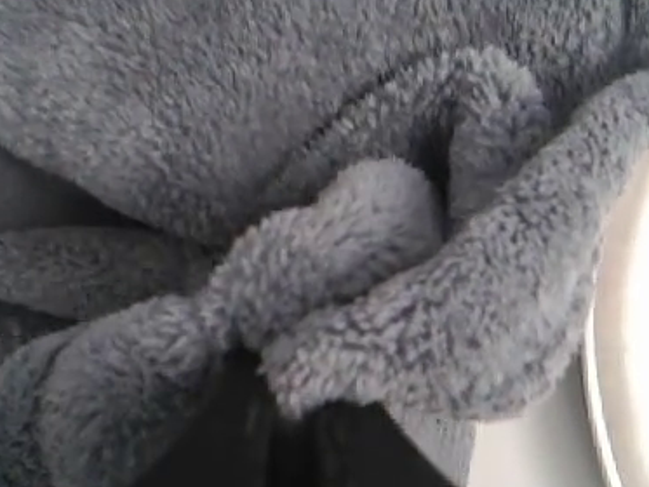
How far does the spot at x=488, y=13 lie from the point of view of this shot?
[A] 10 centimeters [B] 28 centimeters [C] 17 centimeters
C
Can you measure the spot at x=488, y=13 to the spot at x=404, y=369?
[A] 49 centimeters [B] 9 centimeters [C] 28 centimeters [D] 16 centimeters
B
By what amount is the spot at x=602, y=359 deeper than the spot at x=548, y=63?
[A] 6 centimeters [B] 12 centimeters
A
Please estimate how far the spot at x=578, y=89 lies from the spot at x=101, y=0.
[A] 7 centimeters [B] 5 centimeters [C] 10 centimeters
C
